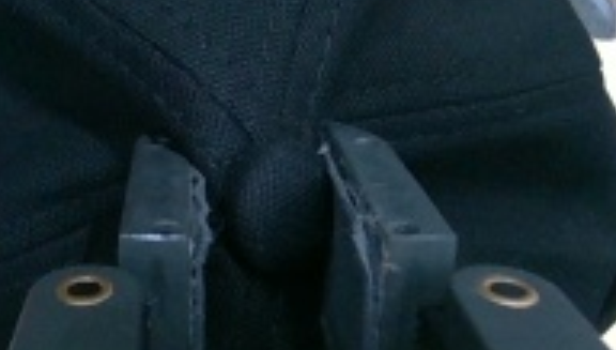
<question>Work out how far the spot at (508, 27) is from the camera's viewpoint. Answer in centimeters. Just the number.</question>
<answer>14.0</answer>
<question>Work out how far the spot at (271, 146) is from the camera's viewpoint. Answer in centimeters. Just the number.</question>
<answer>9.6</answer>
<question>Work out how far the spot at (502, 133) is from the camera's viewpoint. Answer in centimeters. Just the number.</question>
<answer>12.7</answer>
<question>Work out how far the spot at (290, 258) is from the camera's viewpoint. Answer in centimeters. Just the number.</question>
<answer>9.6</answer>
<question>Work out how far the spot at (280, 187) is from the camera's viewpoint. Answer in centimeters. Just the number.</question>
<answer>9.4</answer>
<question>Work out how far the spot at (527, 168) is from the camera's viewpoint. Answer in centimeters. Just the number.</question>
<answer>13.6</answer>
